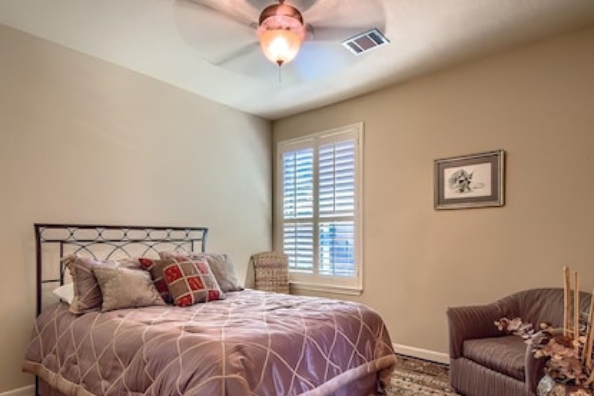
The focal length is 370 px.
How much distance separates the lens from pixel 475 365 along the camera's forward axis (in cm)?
247

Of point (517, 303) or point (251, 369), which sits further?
point (517, 303)

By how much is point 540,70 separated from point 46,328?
4214 millimetres

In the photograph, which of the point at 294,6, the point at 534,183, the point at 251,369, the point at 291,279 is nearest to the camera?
the point at 251,369

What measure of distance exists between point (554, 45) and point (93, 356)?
3.95m

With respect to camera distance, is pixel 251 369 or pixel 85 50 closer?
pixel 251 369

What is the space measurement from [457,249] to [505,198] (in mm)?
598

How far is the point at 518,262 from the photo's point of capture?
3.05 m

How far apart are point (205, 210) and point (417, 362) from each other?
267 centimetres

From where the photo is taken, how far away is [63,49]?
3.14 metres

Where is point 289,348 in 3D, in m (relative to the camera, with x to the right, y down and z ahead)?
(-0.04, 0.80, 1.89)

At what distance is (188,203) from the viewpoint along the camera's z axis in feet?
13.0

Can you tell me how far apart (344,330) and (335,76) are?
243 cm

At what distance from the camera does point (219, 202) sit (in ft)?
14.0

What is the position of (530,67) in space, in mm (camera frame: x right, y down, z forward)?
(1889, -1032, 3164)

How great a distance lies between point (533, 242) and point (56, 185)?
12.7 feet

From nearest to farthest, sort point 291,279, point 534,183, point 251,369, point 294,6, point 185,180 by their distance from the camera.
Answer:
1. point 251,369
2. point 294,6
3. point 534,183
4. point 185,180
5. point 291,279

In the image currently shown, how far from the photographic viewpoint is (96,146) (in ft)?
10.7

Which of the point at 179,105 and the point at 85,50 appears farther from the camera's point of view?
the point at 179,105

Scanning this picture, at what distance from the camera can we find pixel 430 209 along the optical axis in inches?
142

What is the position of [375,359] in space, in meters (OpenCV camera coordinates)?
(0.55, 1.14, 2.50)

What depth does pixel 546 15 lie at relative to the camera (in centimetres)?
277

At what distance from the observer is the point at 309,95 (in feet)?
13.7
